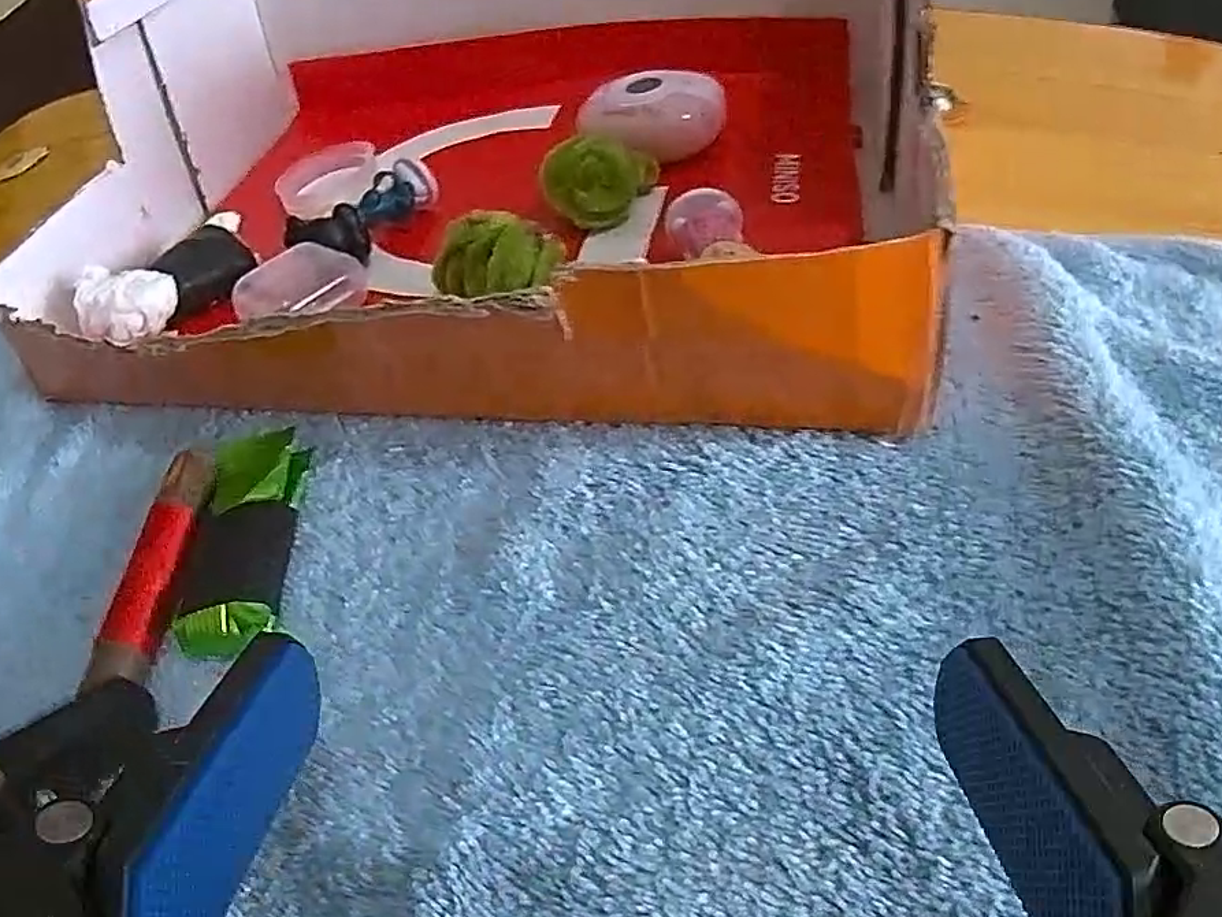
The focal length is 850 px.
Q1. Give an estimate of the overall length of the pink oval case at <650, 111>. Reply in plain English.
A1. Best guess, 5.1 centimeters.

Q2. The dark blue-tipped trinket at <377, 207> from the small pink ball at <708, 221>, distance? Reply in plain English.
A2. It's about 11.3 centimeters.

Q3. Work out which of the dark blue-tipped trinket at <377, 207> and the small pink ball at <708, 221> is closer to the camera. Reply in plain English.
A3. I'd say the small pink ball.

